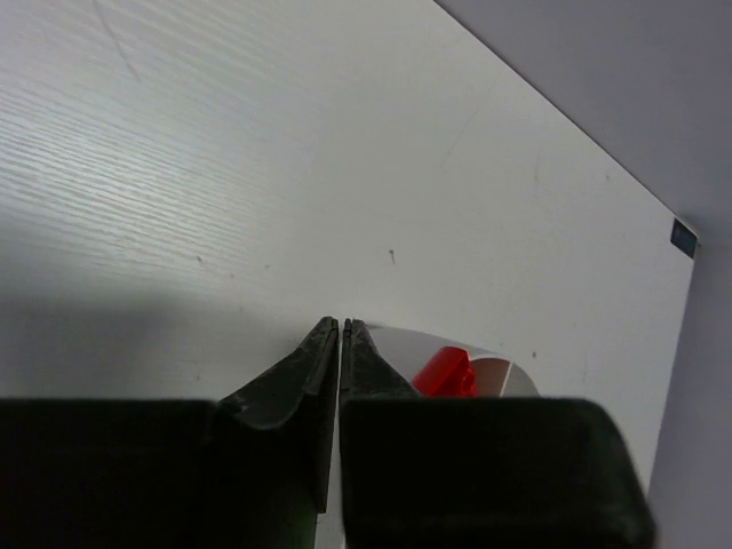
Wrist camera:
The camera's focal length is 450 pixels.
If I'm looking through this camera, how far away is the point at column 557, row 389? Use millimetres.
Close to 450mm.
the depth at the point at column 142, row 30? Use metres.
It's about 0.195m away.
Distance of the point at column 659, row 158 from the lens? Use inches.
17.6in or so.
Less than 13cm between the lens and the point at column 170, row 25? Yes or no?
no
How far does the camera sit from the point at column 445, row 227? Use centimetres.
Somewhere near 32.5cm.
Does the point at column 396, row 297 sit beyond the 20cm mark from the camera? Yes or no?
yes
